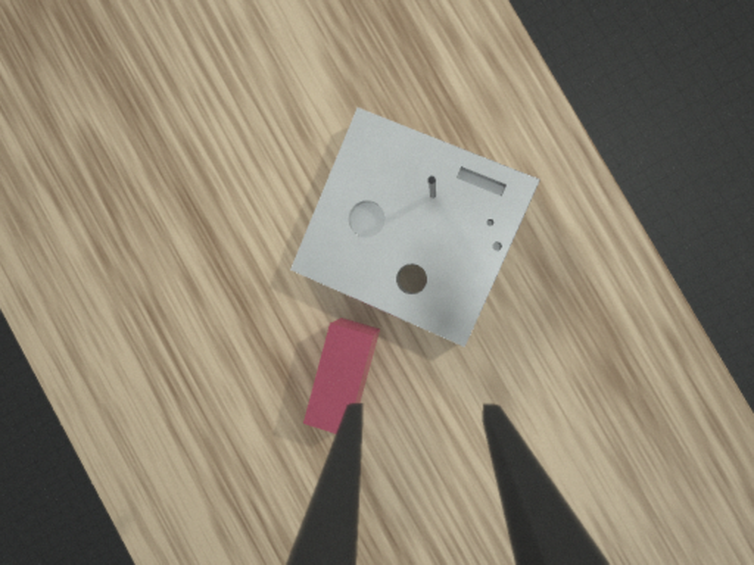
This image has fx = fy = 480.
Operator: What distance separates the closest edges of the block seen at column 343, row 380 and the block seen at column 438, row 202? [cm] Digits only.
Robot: 1.8
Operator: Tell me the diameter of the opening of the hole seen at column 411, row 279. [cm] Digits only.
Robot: 2.3
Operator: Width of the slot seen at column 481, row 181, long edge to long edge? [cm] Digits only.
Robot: 0.9
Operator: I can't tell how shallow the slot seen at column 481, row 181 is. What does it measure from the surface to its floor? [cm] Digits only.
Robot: 1.1
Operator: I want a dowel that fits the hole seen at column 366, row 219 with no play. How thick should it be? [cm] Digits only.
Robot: 2.8
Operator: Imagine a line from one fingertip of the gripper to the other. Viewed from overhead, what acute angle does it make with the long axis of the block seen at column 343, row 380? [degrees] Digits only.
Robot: 75
